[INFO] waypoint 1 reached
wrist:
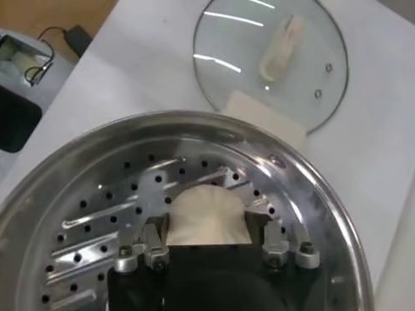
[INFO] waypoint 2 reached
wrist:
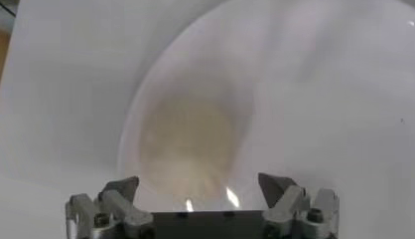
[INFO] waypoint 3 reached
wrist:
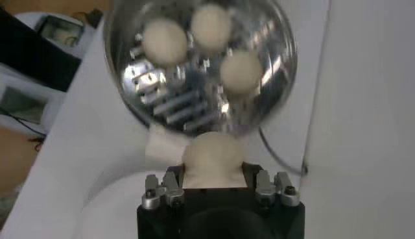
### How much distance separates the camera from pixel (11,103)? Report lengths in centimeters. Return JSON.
{"result_cm": 92.9}

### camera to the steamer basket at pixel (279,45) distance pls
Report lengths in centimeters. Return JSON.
{"result_cm": 36.1}

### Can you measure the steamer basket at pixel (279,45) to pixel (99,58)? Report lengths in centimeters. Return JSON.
{"result_cm": 40.2}

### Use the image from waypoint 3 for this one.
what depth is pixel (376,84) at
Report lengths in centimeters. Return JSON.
{"result_cm": 41.5}

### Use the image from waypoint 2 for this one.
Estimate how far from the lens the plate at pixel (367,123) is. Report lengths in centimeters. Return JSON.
{"result_cm": 29.1}

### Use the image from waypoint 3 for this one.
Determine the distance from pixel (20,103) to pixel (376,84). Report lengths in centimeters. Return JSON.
{"result_cm": 130.0}

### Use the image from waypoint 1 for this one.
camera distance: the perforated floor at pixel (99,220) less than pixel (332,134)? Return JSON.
{"result": true}

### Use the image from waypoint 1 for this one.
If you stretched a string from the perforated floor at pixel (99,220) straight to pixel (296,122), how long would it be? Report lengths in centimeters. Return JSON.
{"result_cm": 35.3}

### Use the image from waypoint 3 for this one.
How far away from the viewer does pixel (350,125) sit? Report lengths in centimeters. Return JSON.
{"result_cm": 45.7}

